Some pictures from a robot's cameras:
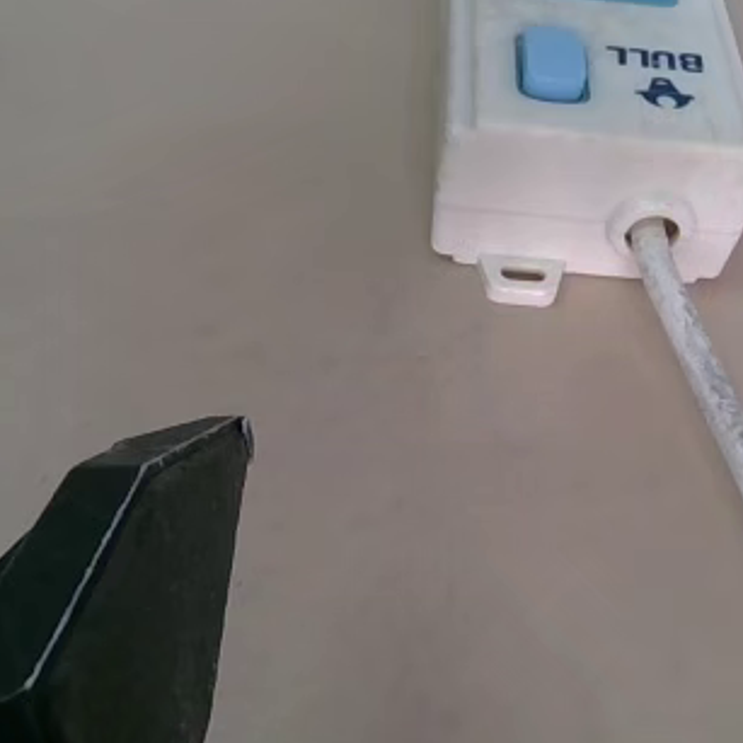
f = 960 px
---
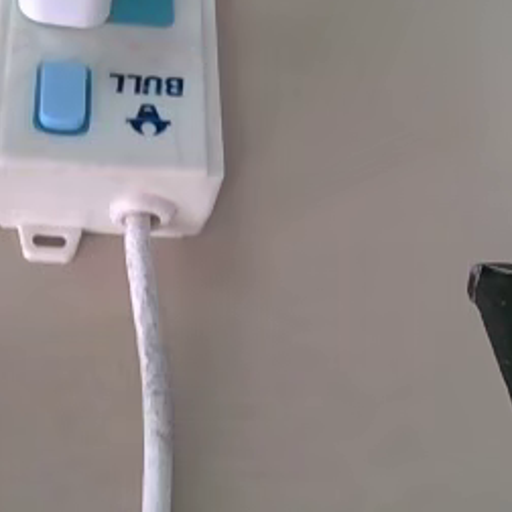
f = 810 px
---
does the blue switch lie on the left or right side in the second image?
Left.

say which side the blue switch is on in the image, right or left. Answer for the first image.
Right.

